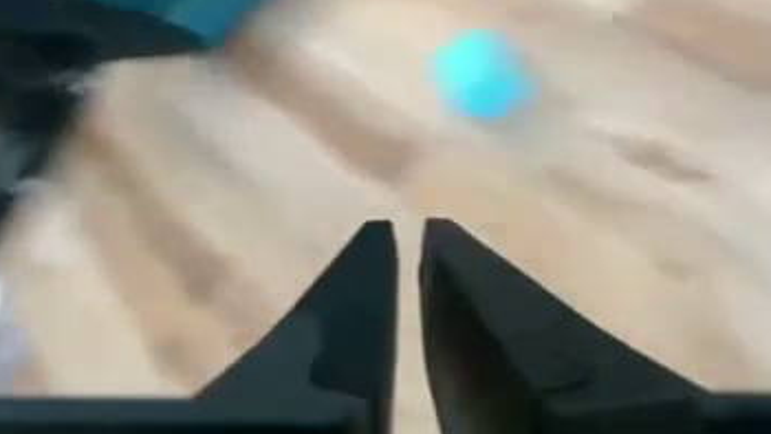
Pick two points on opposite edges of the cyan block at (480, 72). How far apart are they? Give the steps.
Real span ≈ 4.5 cm
Edge pixels: (465, 33), (498, 117)
Apparent span = sqrt((498 - 465)^2 + (117 - 33)^2) = 90 px
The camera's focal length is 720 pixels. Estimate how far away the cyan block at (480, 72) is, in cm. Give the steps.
Depth = focal length * real span / apparent span = 720 * 4.5 / 90 = 36.0 cm
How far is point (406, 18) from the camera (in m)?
0.423
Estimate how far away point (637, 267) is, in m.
0.293
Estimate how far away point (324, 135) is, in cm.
43.2
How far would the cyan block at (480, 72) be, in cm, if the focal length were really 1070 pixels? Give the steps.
Depth = focal length * real span / apparent span = 1070 * 4.5 / 90 = 53.5 cm
